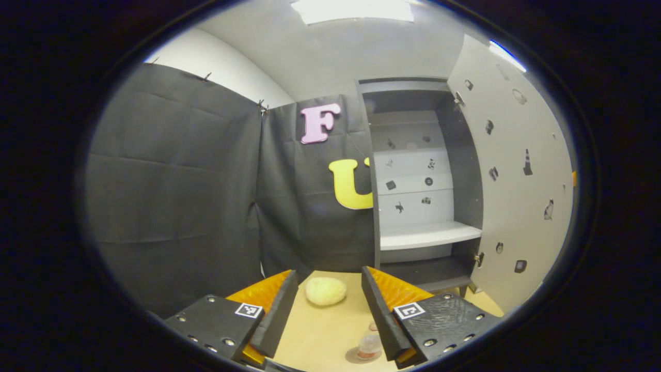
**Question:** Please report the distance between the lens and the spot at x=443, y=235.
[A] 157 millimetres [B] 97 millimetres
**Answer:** [B]

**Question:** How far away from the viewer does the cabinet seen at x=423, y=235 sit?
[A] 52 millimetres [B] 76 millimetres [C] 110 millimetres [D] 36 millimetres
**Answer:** [C]

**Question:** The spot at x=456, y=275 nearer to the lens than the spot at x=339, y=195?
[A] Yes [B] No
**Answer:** [A]

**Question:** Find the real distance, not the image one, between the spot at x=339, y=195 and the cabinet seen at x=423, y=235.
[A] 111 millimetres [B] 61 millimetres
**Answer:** [A]

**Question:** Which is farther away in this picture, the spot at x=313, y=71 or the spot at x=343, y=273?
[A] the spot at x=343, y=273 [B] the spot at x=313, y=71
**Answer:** [B]

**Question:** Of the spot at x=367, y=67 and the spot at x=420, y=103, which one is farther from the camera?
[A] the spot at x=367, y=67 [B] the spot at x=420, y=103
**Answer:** [A]

